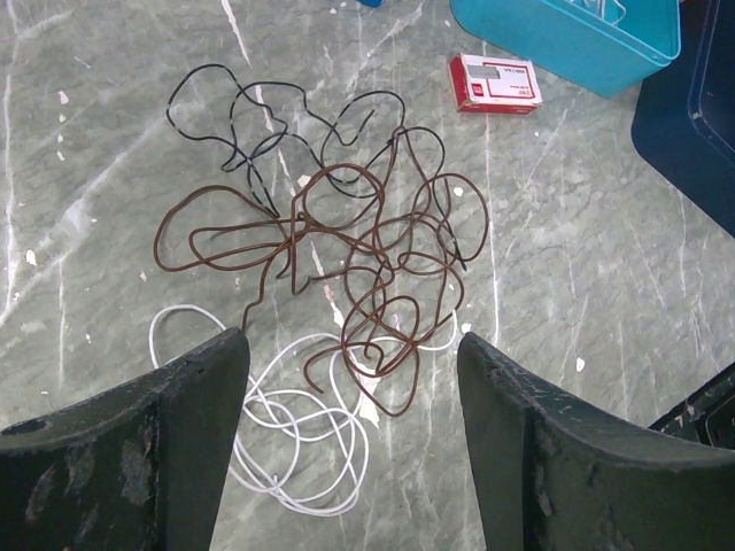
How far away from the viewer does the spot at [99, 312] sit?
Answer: The depth is 9.4 inches.
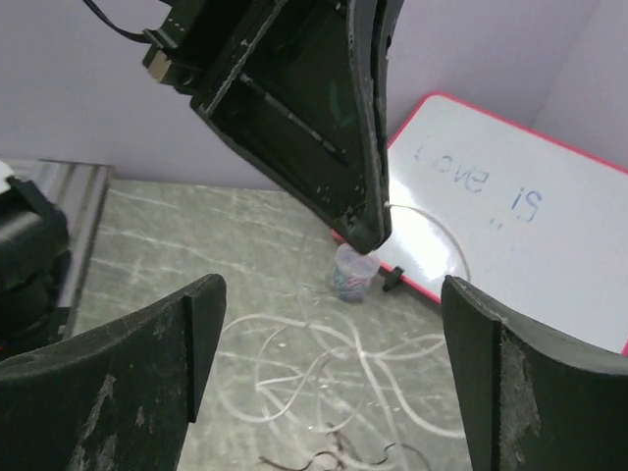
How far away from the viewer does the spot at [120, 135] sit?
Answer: The depth is 25.2 inches.
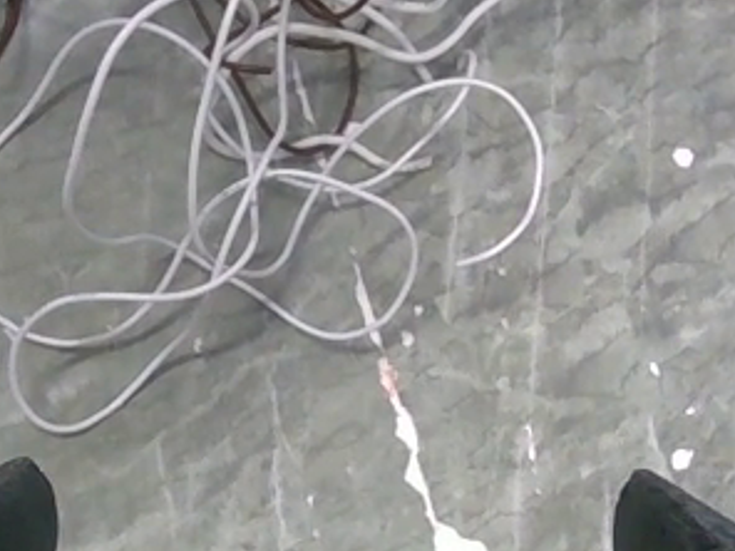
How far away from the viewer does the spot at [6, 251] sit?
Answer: The depth is 10.6 inches.
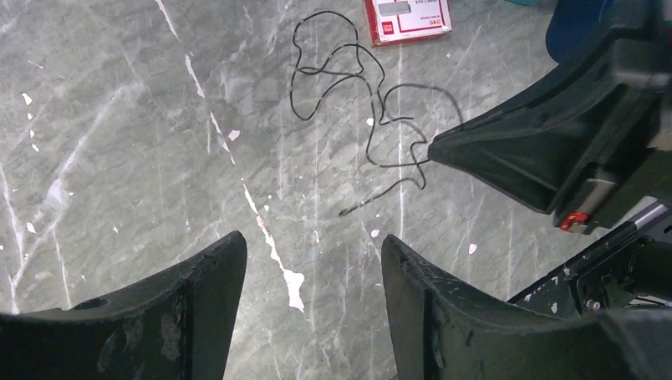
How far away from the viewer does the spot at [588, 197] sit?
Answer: The depth is 7.0 inches.
